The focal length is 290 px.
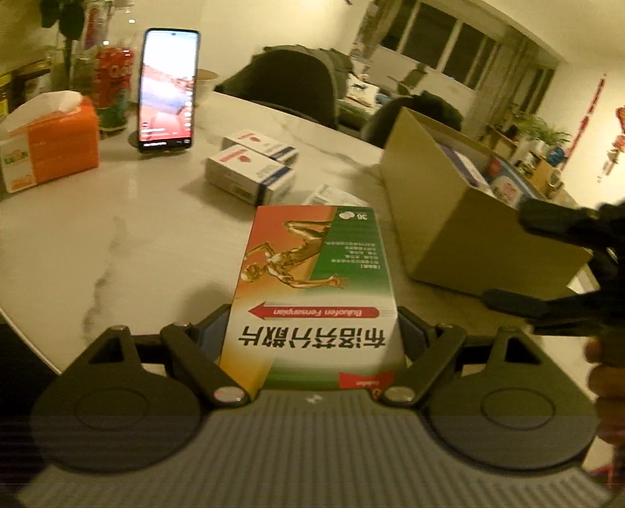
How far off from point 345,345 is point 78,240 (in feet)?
0.748

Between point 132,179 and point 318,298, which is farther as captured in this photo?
point 132,179

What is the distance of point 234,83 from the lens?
100.4 centimetres

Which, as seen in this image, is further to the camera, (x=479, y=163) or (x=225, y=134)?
(x=479, y=163)

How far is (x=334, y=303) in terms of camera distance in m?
0.137

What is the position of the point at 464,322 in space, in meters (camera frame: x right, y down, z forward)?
(0.152, 0.082, 0.258)

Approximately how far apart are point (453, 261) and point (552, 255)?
127mm

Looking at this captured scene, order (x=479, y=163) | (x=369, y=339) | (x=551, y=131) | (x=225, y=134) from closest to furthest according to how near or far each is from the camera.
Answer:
(x=369, y=339) → (x=225, y=134) → (x=479, y=163) → (x=551, y=131)

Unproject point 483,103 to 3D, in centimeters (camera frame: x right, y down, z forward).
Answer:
(273.0, -223.3, 370.8)

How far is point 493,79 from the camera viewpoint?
11.257 feet

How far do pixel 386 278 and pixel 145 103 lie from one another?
32.3 cm

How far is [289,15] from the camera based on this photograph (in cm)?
126.6

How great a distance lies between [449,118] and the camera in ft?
2.962

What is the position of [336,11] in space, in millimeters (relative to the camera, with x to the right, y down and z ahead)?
(203, -2128, 2049)

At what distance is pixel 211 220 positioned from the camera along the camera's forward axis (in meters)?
0.259

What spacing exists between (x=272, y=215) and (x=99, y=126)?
12.35 inches

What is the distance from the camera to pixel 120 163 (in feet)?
0.910

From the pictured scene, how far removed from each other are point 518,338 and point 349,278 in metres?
0.090

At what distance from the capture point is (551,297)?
10.92 inches

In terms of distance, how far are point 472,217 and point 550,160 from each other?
3428mm

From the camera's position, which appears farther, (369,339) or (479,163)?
(479,163)

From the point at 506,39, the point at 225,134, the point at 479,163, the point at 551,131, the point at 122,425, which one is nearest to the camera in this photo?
the point at 122,425

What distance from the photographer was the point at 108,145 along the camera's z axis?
296 mm
